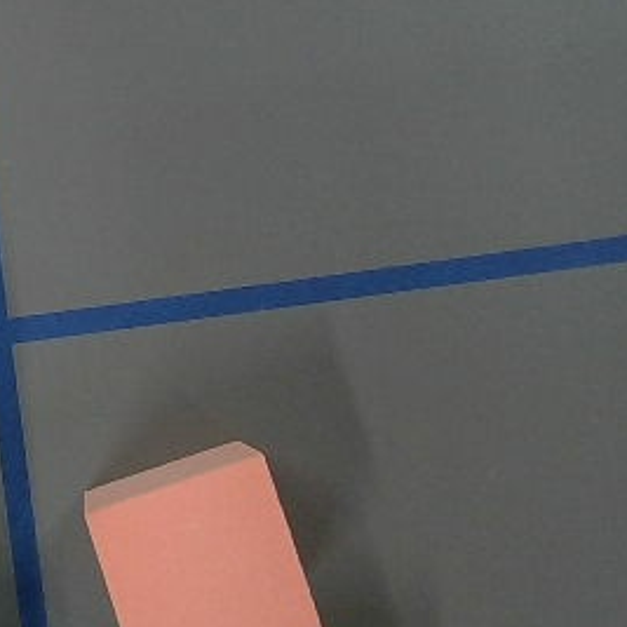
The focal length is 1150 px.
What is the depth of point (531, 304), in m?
0.437
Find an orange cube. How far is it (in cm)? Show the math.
Pixel: (198, 553)
Opposite edges: (111, 593), (289, 534)
Apparent size = √((289 − 111)² + (593 − 534)²) = 188 px
True size ≈ 6.0 cm
Distance = focal length × true size / apparent size = 1150 × 6.0 / 188 = 36.7 cm
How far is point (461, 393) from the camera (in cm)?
43.3
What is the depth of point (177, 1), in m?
0.452
